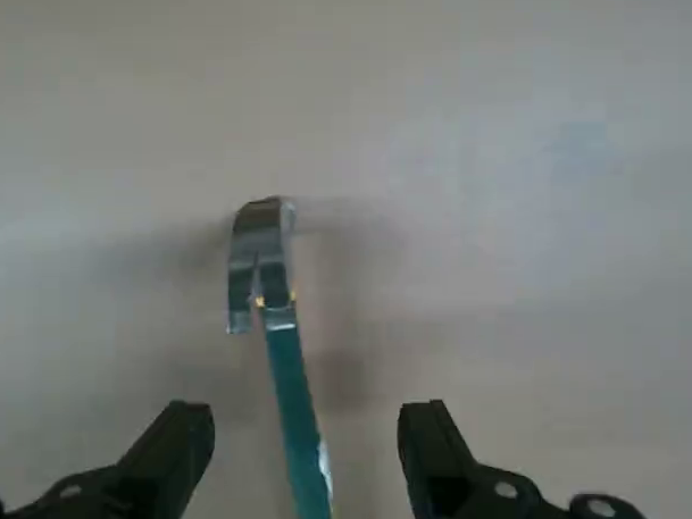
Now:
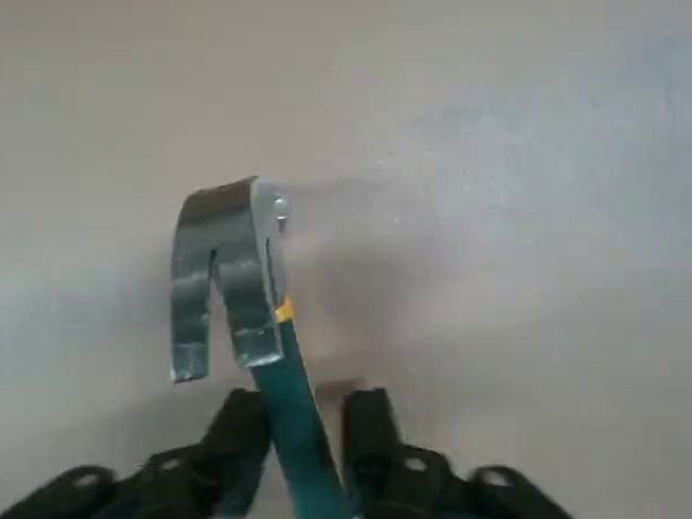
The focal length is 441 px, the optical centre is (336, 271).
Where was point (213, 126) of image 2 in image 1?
[248, 146]
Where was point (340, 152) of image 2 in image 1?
[342, 177]
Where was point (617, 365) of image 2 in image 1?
[523, 354]
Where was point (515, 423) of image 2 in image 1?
[445, 387]
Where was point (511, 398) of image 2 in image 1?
[445, 369]
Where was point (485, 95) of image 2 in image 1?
[454, 148]
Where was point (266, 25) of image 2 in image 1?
[297, 74]
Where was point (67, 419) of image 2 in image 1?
[117, 353]
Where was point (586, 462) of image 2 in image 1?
[492, 420]
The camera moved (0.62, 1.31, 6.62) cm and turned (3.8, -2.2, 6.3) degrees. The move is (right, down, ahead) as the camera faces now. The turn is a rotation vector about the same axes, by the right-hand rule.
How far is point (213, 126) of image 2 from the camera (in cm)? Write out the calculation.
Same point in image 1: (248, 146)
Lens distortion: small
Corrected for the turn = (248, 146) rotated by (-3.8, 2.2, -6.3) degrees = (255, 187)
Disparity in y = 187 - 126 = 61 px
Pixels from centre = 187 - 271 = -84 px
Depth = (focal length * move down - pixels from centre * move ahead) / disparity = (441 * 1.31 - (-84) * 6.62) / 61 = (577.71 - (-556.08)) / 61 = 1133.79 / 61 = 18.6 cm
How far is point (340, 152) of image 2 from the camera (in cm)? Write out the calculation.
Same point in image 1: (342, 177)
Lens distortion: small
Corrected for the turn = (342, 177) rotated by (-3.8, 2.2, -6.3) degrees = (350, 206)
Disparity in y = 206 - 152 = 54 px
Pixels from centre = 206 - 271 = -65 px
Depth = (focal length * move down - pixels from centre * move ahead) / disparity = (441 * 1.31 - (-65) * 6.62) / 54 = (577.71 - (-430.3)) / 54 = 1008.01 / 54 = 18.7 cm
